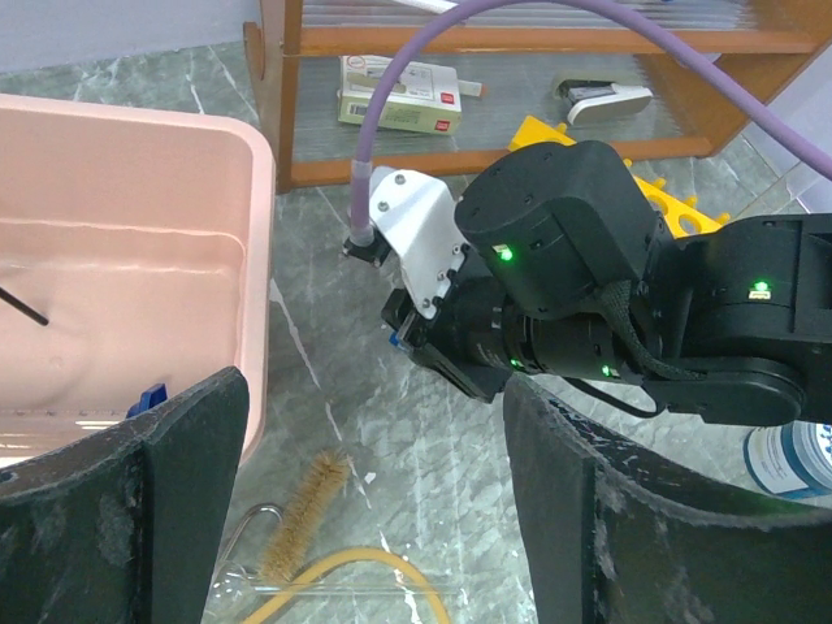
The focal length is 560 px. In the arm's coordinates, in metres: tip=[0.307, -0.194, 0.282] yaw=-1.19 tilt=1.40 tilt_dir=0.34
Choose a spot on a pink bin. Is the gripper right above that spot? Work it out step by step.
Pink bin: pixel (98, 202)
Going straight down, the gripper lands at: (305, 524)
Offset right in the image ≈ -0.161 m
Offset up in the image ≈ 0.193 m
Image right, in the arm's axes = (cos(yaw), sin(yaw)) = (cos(-1.19), sin(-1.19)) = (0.372, -0.928)
Image up, in the arm's axes = (-sin(yaw), cos(yaw)) = (0.928, 0.372)
Move = offset right × image right + offset up × image up = -0.161 × (0.372, -0.928) + 0.193 × (0.928, 0.372) = (0.119, 0.221) m
New position = tip + move = (0.307, -0.194) + (0.119, 0.221) = (0.426, 0.027) m
Distance to move = √(0.119² + 0.221²) = 0.251 m
Lined up (within 0.02 m)? 0.251 ≥ 0.02, so no
